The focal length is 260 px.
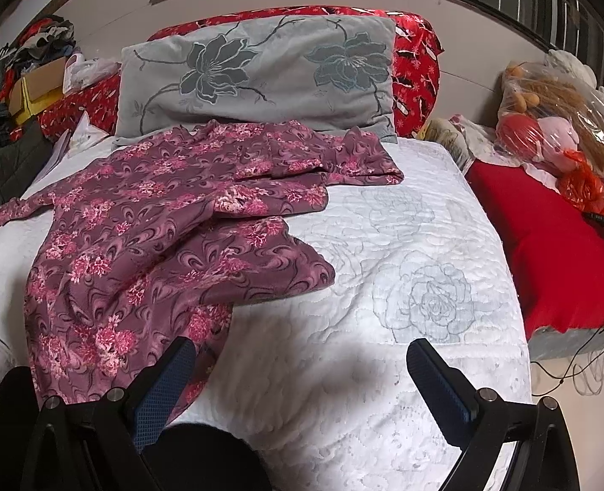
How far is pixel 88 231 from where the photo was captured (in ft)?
0.872

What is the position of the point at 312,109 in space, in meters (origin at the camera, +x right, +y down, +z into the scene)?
(0.021, -0.261, 0.450)

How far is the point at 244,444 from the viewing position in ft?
0.542

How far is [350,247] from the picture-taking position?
0.271 m

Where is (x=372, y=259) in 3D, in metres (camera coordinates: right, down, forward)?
(0.071, 0.013, 0.259)

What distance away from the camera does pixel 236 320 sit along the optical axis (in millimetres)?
212

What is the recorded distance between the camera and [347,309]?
8.74 inches

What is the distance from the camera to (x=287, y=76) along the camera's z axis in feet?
1.378

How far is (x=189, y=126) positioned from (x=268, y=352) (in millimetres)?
486

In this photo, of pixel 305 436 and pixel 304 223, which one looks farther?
pixel 304 223

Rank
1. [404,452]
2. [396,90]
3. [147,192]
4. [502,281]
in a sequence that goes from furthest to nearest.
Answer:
[396,90] → [147,192] → [502,281] → [404,452]

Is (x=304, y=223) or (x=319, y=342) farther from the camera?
(x=304, y=223)

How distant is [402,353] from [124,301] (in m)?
0.264

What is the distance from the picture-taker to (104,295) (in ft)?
0.614

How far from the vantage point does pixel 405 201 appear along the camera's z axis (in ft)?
1.090

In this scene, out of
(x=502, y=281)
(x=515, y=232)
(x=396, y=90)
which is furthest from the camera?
(x=396, y=90)

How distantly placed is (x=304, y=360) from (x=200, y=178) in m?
0.283

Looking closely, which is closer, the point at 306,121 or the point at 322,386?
the point at 322,386

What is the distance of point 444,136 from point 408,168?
1.458ft

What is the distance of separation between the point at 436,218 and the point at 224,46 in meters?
0.505

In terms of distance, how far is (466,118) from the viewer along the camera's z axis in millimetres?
721

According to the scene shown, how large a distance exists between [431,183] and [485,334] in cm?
25.5

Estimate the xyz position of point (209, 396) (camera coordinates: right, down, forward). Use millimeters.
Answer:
(-77, 123, 178)
